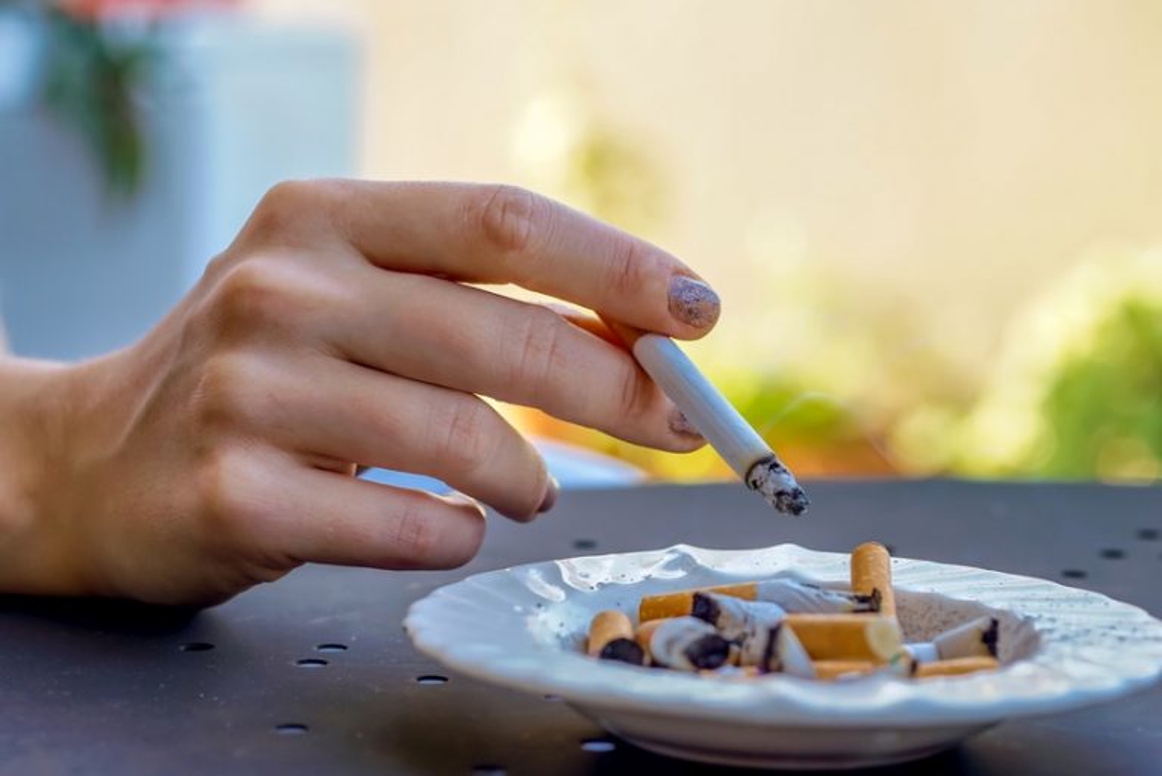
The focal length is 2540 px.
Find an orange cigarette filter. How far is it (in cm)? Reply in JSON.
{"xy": [848, 636], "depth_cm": 46.8}
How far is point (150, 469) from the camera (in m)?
0.581
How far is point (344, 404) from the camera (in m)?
0.547
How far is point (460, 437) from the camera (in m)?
0.552
